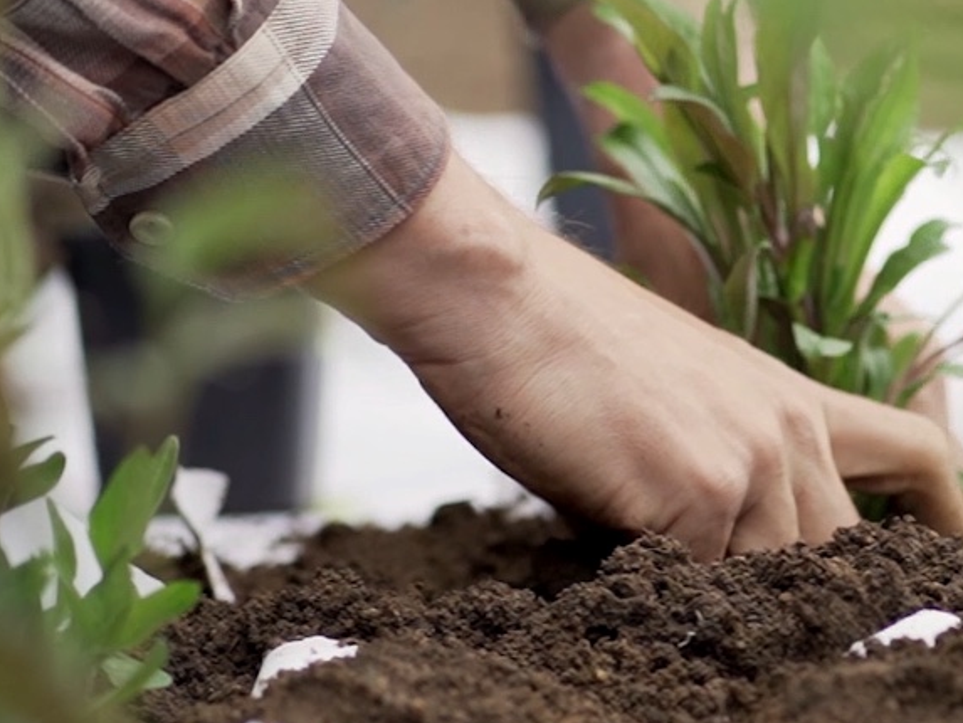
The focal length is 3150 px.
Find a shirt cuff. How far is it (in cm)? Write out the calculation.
Pixel: (273, 153)
Edges: (106, 236), (414, 84)
Apparent size = √((414 − 106)² + (236 − 84)²) = 343 px
Real size ≈ 10.1 cm
Distance = focal length × real size / apparent size = 3150 × 10.1 / 343 = 92.8 cm
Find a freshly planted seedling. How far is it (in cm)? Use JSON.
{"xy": [820, 199], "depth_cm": 111.6}
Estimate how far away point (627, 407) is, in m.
0.999
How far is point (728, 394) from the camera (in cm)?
101.4
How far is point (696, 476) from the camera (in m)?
1.005
